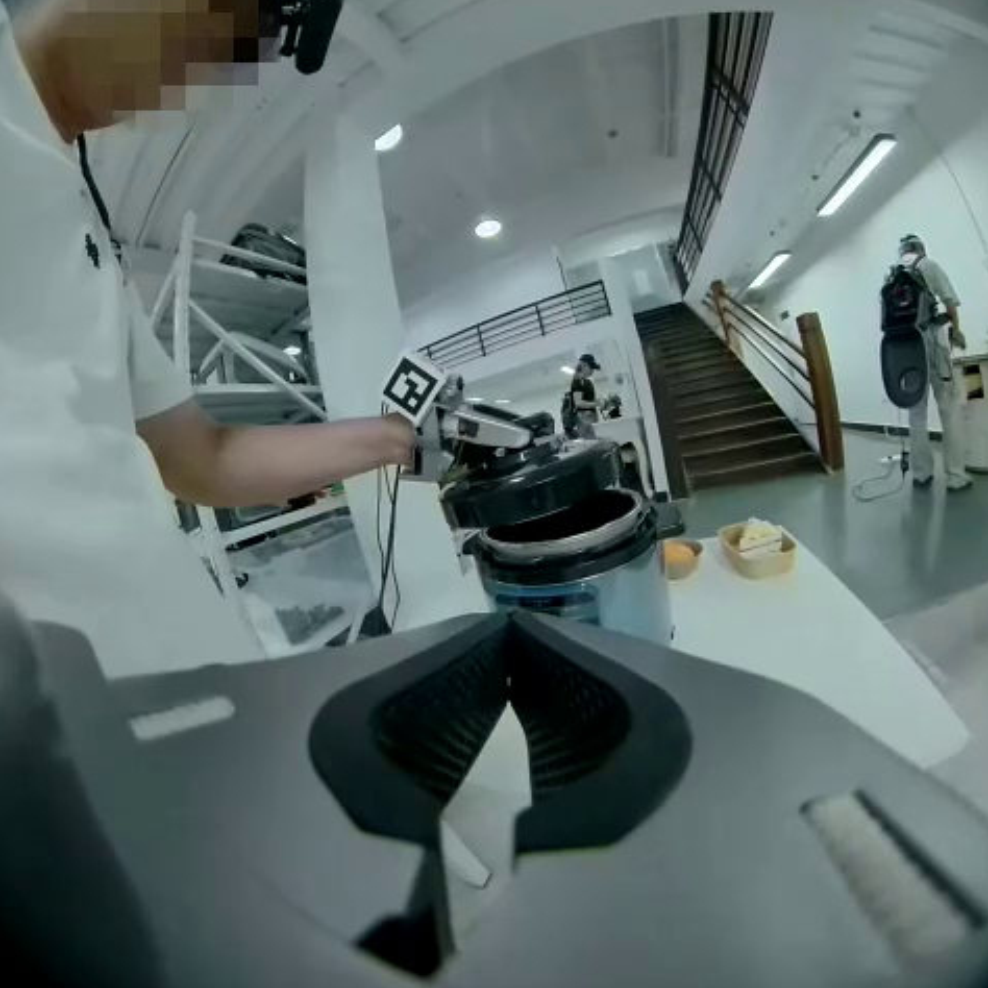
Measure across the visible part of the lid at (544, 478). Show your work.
Physical size ≈ 19.3 cm
Opposite edges: (446, 512), (618, 454)
Apparent size = √((618 − 446)² + (512 − 454)²) = 182 px
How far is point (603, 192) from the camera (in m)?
4.779
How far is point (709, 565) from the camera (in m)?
0.554
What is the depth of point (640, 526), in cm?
33.2
